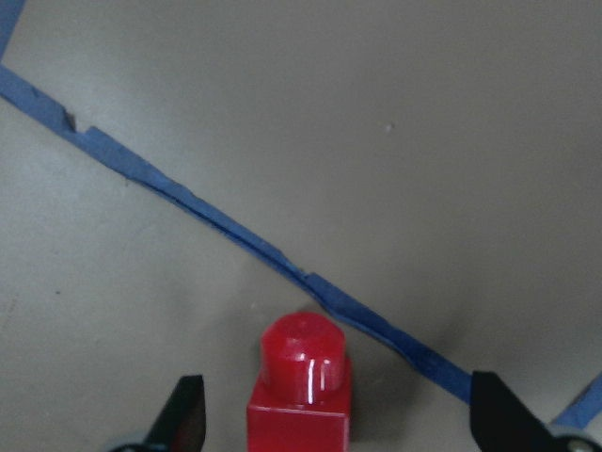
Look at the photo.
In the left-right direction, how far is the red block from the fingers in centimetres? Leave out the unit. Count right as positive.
-1.3

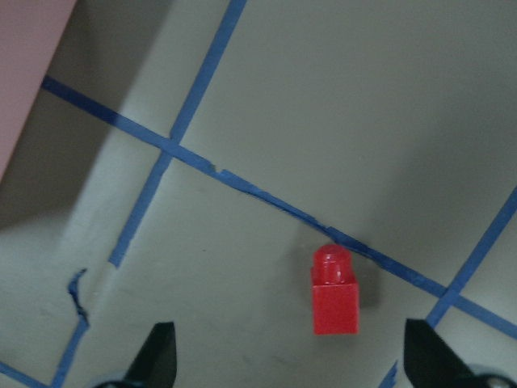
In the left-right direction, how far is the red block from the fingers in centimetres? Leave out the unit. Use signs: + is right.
+3.8

